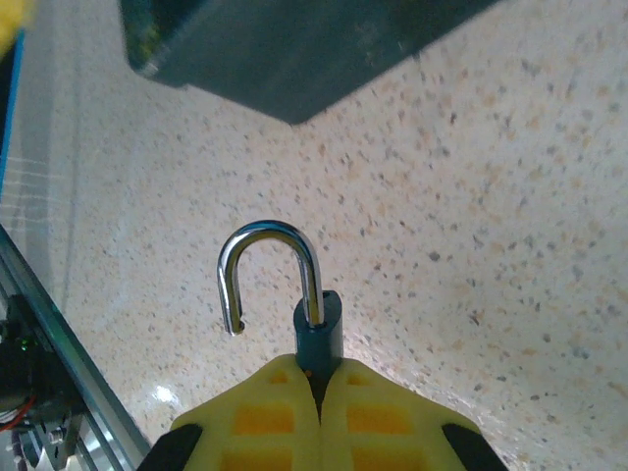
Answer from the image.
Question: I need to know if the spot at (21, 32) is closer than 1 m to the camera. True or false?
Answer: true

Question: I need to know if the padlock at (319, 325) is closer than 0.1 m to the camera. True or false?
Answer: true

Question: I need to know if the spot at (361, 78) is closer than 0.08 m to the camera. True or false?
Answer: false

Question: I need to know if the spot at (303, 260) is closer than 0.2 m to the camera. True or false?
Answer: true

Question: I need to know if the spot at (493, 38) is closer than 0.08 m to the camera. True or false?
Answer: false

Question: I need to know if the spot at (583, 191) is closer than 0.05 m to the camera. True or false?
Answer: false

